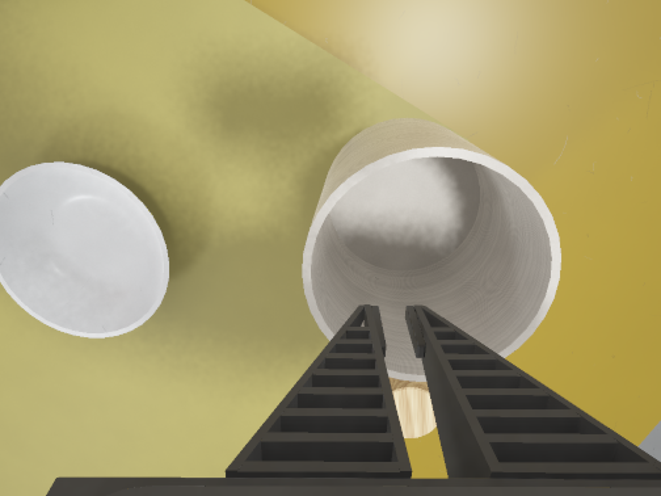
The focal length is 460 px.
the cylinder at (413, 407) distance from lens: 27.9 cm
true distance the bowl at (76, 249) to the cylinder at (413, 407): 22.2 cm
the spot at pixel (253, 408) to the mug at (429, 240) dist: 16.4 cm
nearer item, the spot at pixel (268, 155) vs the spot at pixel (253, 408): the spot at pixel (268, 155)
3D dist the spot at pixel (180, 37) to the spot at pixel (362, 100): 9.8 cm
